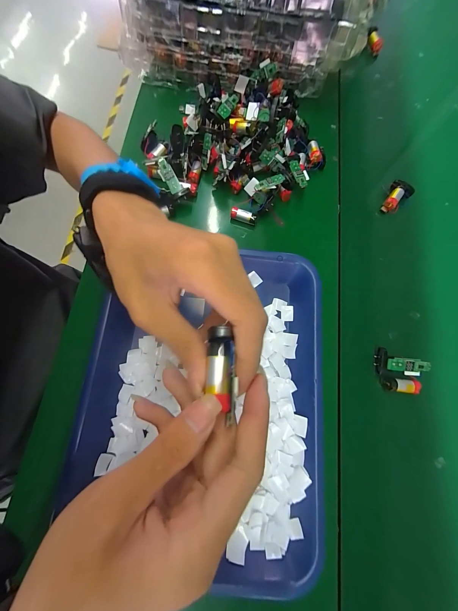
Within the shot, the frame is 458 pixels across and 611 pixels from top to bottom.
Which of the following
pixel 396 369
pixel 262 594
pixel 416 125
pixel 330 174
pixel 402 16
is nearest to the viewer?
pixel 262 594

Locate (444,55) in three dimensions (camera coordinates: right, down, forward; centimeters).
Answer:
(52.2, -60.4, 58.0)

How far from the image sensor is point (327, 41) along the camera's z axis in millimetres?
331

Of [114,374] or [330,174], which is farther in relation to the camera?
[330,174]

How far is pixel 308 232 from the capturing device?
1.658ft

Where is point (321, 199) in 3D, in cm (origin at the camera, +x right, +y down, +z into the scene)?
(17.5, -20.1, 45.2)

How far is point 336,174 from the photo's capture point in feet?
1.348

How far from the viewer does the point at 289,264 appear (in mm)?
305

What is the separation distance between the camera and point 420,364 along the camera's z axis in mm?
279

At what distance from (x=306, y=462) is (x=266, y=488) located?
50 mm

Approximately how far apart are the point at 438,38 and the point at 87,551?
3.372 feet

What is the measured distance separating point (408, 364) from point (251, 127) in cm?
35.6

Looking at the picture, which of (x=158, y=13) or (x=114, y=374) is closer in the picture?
(x=114, y=374)

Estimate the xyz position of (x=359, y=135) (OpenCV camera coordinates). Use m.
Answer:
(0.332, -0.431, 0.606)

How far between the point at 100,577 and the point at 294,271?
29.3cm

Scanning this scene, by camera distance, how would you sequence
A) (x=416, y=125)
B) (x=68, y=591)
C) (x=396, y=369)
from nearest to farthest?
(x=68, y=591), (x=396, y=369), (x=416, y=125)

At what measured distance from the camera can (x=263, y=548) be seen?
237mm

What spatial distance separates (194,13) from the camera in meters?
0.318

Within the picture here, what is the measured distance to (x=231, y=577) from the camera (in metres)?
0.217

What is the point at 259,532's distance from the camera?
9.40 inches

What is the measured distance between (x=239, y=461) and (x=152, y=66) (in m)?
0.560

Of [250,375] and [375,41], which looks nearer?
[250,375]
